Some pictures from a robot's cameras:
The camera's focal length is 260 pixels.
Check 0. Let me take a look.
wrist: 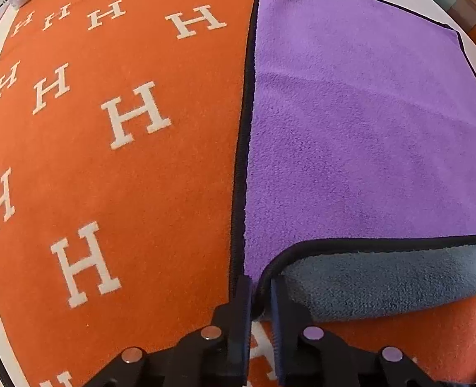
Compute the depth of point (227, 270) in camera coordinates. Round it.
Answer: Roughly 14 centimeters.
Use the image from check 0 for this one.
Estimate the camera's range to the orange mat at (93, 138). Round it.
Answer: Roughly 16 centimeters.
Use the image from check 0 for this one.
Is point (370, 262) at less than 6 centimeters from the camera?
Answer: No.
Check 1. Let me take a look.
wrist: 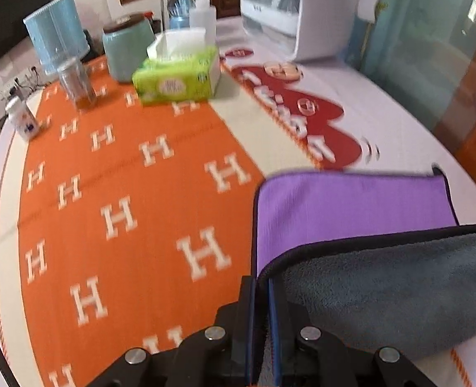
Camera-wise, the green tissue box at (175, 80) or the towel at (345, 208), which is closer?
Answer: The towel.
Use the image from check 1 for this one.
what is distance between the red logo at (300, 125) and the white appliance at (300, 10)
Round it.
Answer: Roughly 24 centimeters.
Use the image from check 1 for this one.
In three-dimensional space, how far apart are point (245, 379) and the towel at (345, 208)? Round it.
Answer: Roughly 25 centimeters.
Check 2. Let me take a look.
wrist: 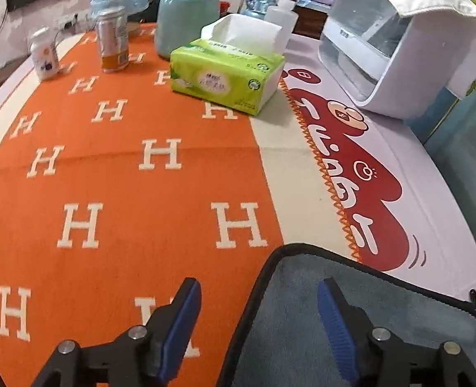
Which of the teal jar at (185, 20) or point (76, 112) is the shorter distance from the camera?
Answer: Point (76, 112).
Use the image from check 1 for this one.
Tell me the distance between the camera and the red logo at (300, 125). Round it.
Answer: Roughly 37 centimeters.
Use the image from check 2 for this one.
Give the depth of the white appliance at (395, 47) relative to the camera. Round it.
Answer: Roughly 28 centimeters.
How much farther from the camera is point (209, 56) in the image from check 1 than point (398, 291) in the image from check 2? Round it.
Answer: 18 centimeters.
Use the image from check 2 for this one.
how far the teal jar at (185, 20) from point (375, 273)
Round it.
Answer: Roughly 44 centimeters.
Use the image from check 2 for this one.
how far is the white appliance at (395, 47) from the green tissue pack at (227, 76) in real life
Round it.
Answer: Roughly 25 centimeters.
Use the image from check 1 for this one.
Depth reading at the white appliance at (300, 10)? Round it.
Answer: Roughly 37 centimeters.
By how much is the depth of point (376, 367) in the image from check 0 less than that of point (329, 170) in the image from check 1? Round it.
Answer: 26 centimeters.
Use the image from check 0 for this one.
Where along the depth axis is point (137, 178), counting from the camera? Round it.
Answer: Roughly 15 centimeters.
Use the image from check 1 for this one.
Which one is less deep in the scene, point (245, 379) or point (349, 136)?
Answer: Point (245, 379).
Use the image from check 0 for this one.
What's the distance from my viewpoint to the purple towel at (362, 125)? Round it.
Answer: Roughly 16 centimeters.
